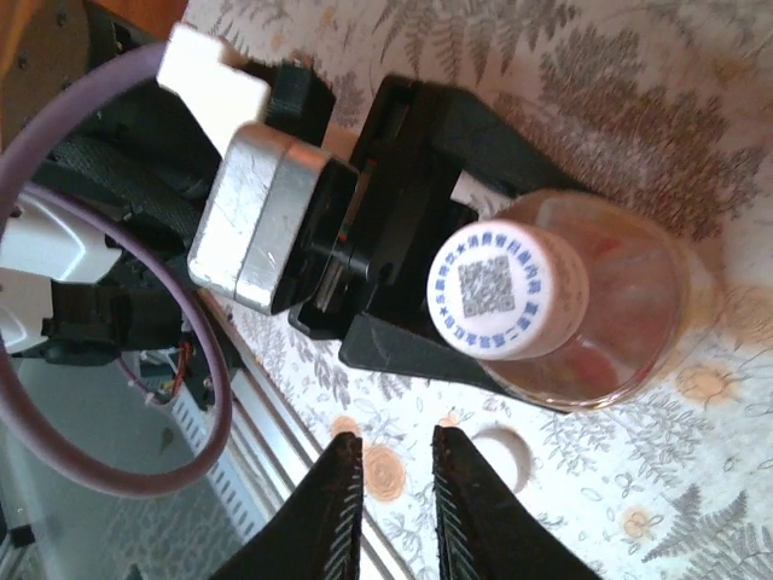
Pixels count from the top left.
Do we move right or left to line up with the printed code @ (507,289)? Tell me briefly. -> right
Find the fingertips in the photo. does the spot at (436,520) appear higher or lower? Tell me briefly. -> The spot at (436,520) is lower in the photo.
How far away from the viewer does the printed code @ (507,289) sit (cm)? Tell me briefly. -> Close to 9.3 centimeters.
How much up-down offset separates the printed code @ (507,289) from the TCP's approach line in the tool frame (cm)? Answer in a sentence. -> Shift 3.1 centimeters up to line up.
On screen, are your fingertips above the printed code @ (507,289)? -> No.
